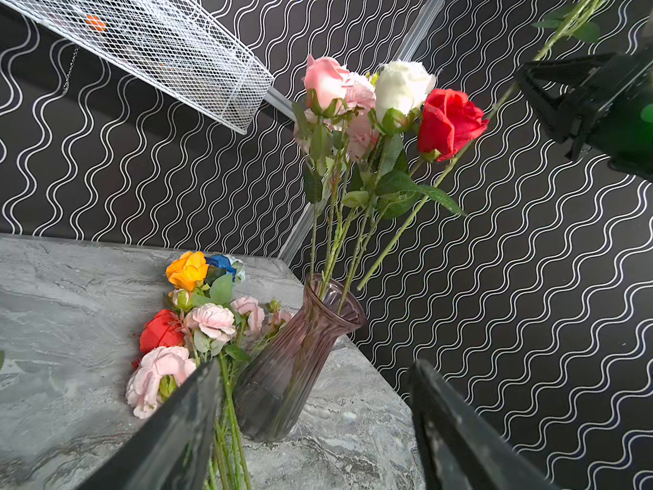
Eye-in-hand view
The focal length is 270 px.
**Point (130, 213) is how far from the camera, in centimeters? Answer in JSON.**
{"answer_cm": 54.1}

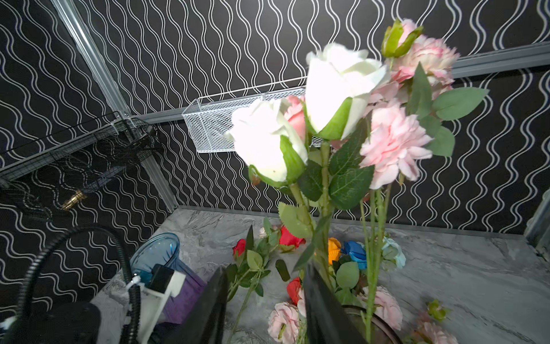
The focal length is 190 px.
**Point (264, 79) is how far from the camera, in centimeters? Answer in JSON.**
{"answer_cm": 52.3}

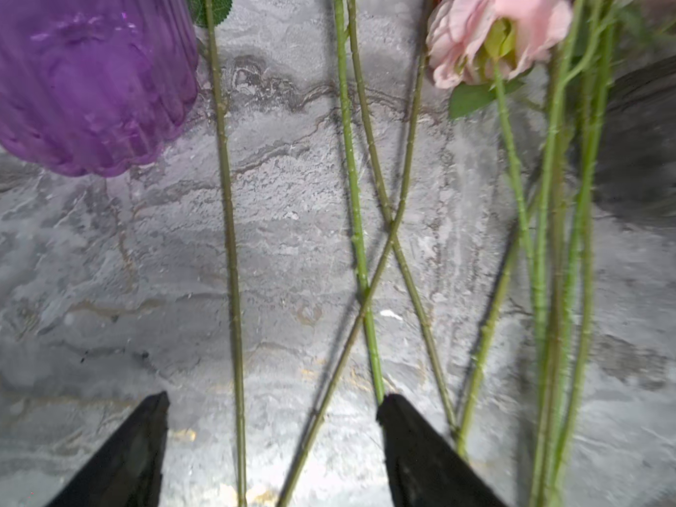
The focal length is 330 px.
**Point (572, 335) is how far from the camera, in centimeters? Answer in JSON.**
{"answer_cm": 25.1}

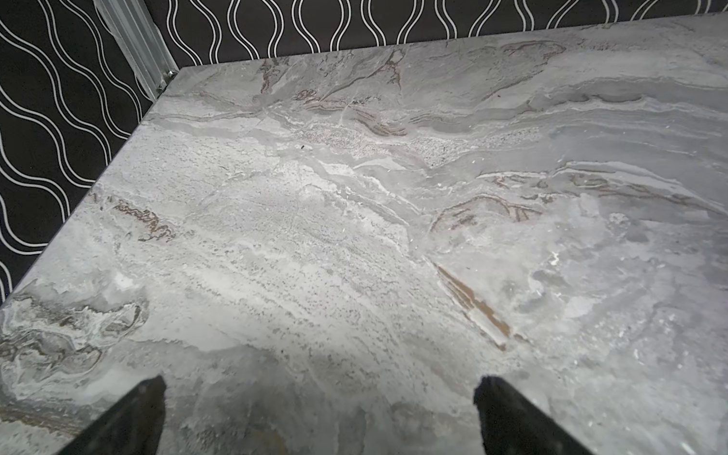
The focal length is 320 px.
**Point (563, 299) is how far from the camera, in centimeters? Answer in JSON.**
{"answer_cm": 17.5}

